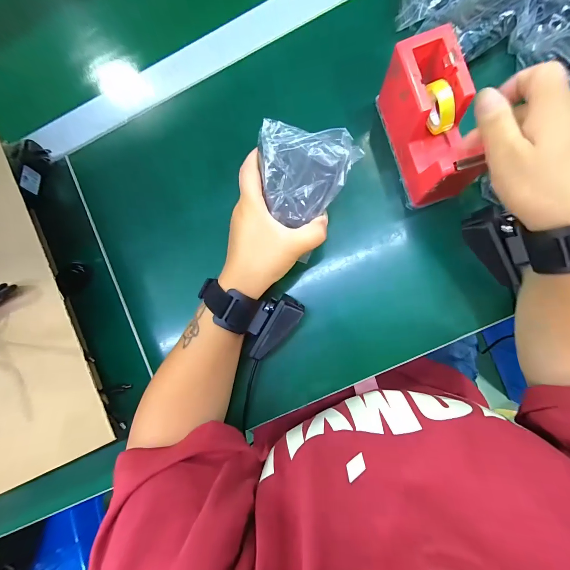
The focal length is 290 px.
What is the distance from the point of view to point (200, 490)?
215 mm

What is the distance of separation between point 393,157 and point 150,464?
1.219 ft

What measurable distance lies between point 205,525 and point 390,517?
113mm

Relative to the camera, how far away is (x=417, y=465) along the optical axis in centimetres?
20.4

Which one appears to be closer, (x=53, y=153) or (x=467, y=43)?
(x=467, y=43)

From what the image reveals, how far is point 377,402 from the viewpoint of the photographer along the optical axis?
0.269m

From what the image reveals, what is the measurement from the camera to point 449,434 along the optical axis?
0.222 meters

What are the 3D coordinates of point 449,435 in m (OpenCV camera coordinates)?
(0.127, 0.116, 0.220)

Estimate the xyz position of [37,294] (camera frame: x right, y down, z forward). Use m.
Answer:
(-0.241, 0.009, 0.279)

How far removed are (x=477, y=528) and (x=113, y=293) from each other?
383 millimetres

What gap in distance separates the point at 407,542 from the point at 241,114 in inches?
18.35

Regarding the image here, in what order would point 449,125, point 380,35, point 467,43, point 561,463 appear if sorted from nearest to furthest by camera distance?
point 561,463 → point 449,125 → point 467,43 → point 380,35

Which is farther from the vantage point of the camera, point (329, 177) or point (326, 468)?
point (329, 177)

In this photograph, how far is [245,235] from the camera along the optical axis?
249 mm

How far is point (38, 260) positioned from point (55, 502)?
36.1cm

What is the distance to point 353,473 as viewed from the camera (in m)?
0.204

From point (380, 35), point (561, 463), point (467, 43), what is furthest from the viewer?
point (380, 35)

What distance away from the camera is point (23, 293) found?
28.2cm

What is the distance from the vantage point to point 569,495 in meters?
0.161

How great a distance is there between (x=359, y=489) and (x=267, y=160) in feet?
0.827

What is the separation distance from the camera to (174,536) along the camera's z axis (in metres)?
0.182

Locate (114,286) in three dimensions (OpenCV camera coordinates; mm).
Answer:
(-205, 2, 344)

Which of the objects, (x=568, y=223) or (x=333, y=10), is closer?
(x=568, y=223)
